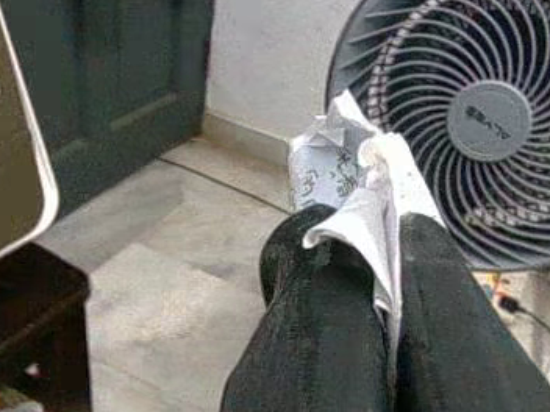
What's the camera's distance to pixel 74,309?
~62.1 centimetres

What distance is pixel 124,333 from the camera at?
~112.9 centimetres

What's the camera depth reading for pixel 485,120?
~45.9 centimetres

